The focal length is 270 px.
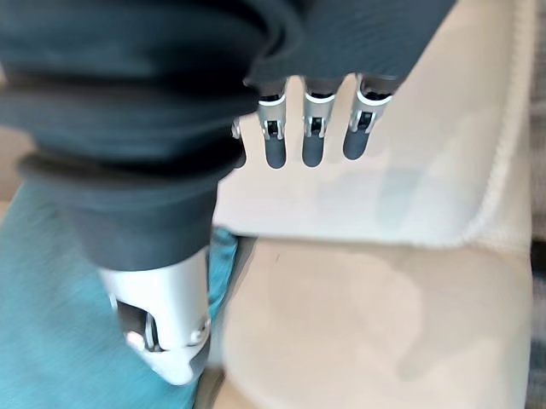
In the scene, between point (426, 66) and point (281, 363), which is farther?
point (281, 363)

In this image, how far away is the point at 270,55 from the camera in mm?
64

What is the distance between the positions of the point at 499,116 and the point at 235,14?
195 mm

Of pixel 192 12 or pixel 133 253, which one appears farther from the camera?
pixel 133 253

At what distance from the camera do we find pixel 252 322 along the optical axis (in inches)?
12.63

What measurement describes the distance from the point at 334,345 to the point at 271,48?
0.255 metres

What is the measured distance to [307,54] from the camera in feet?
0.217

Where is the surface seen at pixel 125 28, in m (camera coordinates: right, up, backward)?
(-0.019, 0.027, -0.038)

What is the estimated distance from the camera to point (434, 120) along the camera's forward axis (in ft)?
0.592

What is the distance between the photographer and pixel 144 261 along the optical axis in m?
0.068

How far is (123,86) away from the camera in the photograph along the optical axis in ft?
0.141

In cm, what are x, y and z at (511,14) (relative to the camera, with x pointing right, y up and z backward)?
(14.6, 11.9, -15.3)

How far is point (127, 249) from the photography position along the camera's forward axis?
0.065 meters

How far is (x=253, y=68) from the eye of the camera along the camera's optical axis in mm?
65

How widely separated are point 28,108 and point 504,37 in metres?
0.230

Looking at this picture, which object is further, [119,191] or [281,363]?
[281,363]

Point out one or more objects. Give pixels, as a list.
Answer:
- blue cushion (51, 324)

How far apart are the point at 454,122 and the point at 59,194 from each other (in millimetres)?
213
